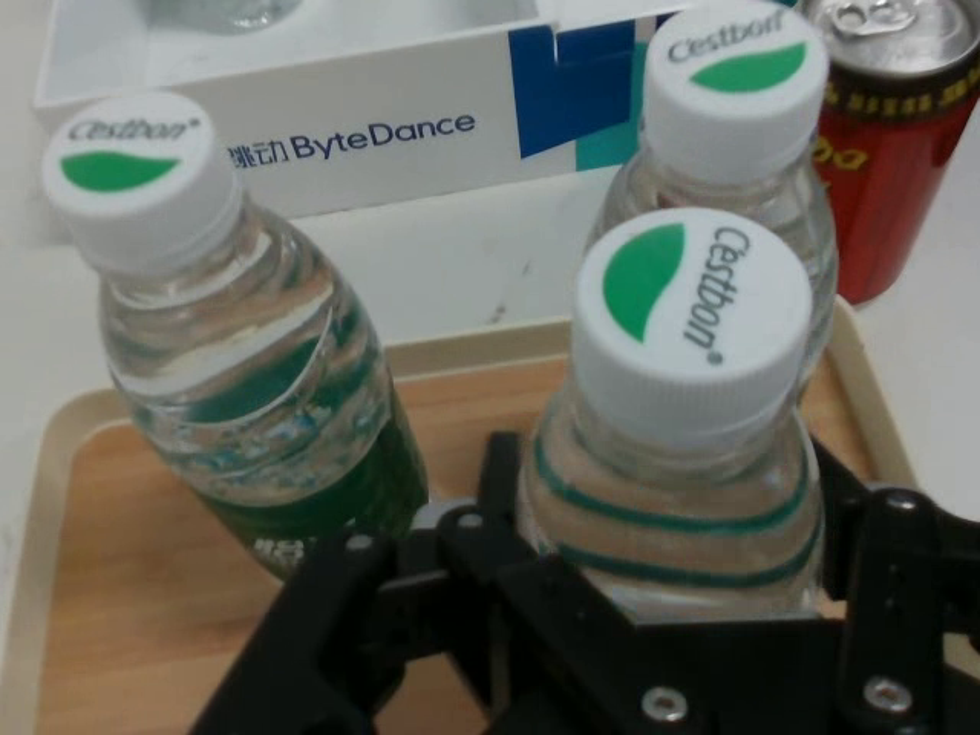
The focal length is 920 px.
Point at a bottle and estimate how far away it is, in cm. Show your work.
Location: (250, 368)
Edge pixels: (109, 369), (346, 283)
Apparent size = √((346 - 109)² + (369 - 283)²) = 252 px
Actual size ≈ 5.3 cm
Depth = focal length · actual size / apparent size = 920 · 5.3 / 252 = 19.3 cm
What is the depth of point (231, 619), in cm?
30.7
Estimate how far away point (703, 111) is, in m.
0.181
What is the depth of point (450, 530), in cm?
14.3
